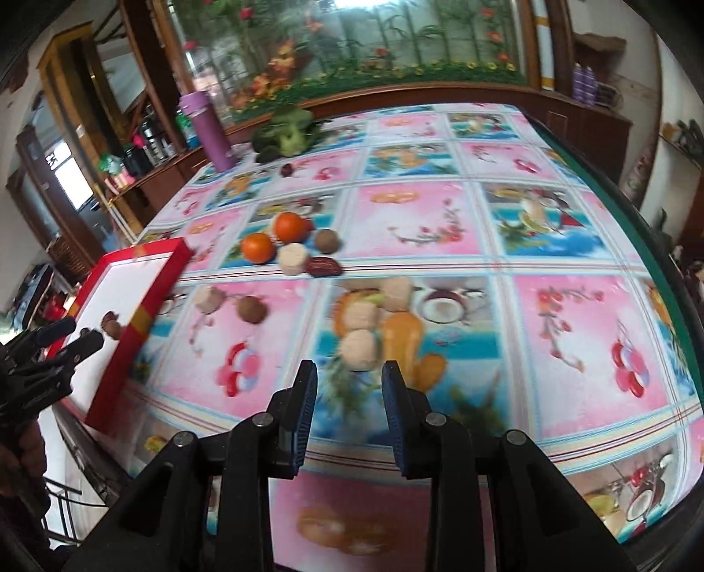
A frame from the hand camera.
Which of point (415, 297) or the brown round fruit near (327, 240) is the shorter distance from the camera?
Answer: point (415, 297)
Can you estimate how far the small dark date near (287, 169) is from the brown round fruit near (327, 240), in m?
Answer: about 0.233 meters
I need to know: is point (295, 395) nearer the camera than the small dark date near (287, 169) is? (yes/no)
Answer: yes
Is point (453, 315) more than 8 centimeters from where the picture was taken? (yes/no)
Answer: yes
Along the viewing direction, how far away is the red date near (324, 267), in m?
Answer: about 0.220 meters
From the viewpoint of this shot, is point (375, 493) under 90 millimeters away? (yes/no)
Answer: no
